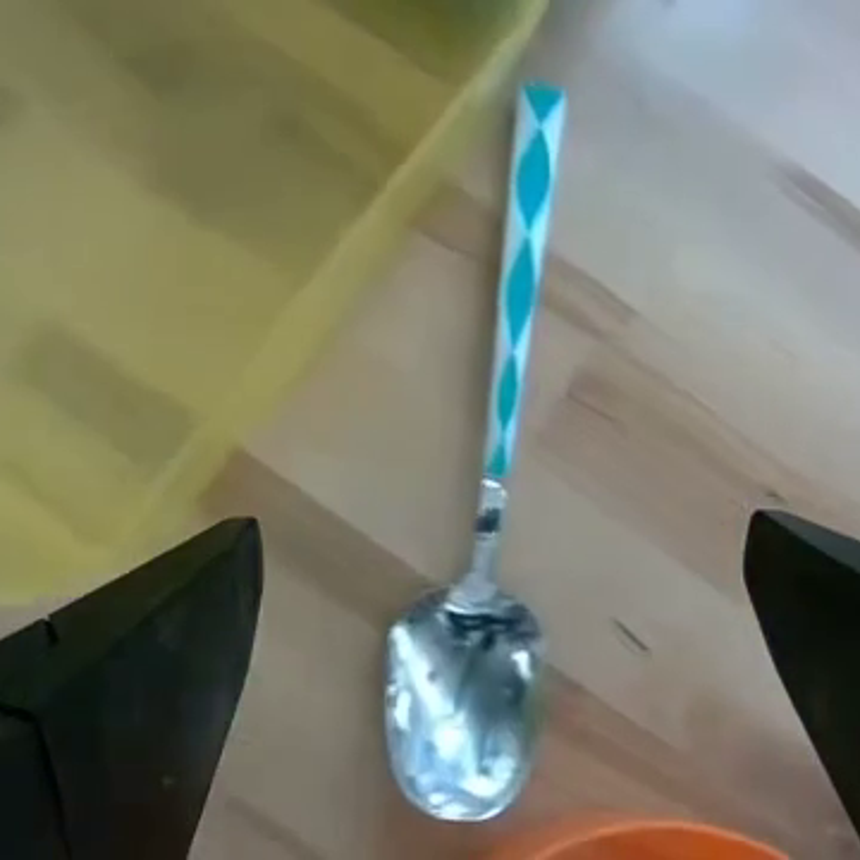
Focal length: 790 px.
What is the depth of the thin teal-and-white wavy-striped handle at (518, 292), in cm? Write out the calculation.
Actual span ≈ 12.3 cm
Edges: (495, 478), (544, 85)
Span in the image = √((544 − 495)² + (478 − 85)²) = 396 px
Depth = focal length × actual span ÷ span in the image = 790 × 12.3 ÷ 396 = 24.5 cm
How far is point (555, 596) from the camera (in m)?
0.218
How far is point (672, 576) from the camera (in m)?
0.223
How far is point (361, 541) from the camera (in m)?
0.214
